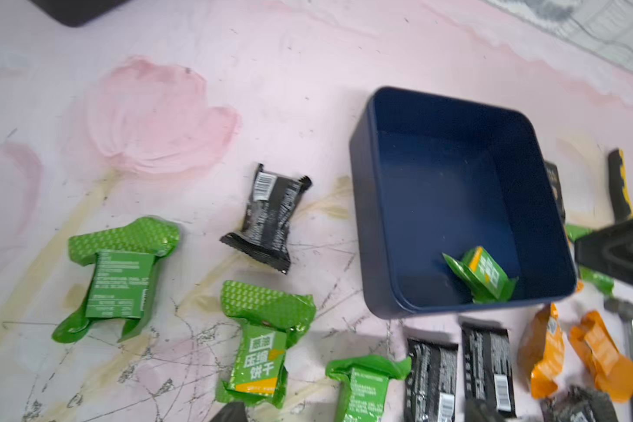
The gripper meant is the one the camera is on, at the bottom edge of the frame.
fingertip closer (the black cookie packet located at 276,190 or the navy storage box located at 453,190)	black cookie packet
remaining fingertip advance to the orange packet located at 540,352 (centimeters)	13.6
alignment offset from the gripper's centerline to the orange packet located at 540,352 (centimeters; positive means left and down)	[-16.7, 10.7]
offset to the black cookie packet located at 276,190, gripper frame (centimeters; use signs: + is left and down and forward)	[6.3, -2.4, 16.6]
